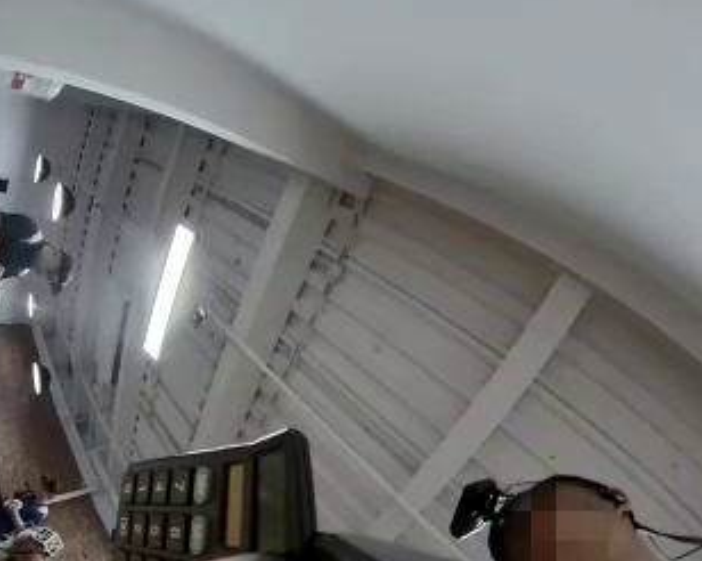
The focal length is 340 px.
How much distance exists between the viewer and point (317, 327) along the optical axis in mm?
2486

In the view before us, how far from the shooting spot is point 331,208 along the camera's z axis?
243.6 centimetres

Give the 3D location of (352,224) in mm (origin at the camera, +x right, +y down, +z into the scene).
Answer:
(10, -381, 2401)

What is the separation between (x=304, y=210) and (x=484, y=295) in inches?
47.52

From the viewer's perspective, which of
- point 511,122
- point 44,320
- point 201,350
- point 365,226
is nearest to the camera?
point 511,122

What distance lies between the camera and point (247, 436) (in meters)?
2.843

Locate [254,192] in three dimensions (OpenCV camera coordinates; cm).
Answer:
(-83.3, -80.3, 302.4)

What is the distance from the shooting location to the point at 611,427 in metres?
1.427

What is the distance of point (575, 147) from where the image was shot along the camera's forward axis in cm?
73.3

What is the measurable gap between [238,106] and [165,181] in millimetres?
2652

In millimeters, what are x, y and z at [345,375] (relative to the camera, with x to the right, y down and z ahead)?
(-29, 648, 2312)

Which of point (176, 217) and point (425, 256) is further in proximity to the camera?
point (176, 217)

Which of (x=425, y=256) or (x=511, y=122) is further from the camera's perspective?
(x=425, y=256)

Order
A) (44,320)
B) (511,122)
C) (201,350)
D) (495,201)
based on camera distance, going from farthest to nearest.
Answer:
(44,320) → (201,350) → (495,201) → (511,122)

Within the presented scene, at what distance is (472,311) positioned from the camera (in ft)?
6.254

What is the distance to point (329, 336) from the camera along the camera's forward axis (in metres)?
2.422

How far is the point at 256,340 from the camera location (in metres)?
2.506

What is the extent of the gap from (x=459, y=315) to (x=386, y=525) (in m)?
1.339

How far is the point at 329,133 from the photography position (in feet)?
5.797

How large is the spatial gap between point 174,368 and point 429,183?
322.9 centimetres

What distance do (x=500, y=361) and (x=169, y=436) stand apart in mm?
3656

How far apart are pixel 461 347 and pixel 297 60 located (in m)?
1.576

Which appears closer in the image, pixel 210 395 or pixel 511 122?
pixel 511 122
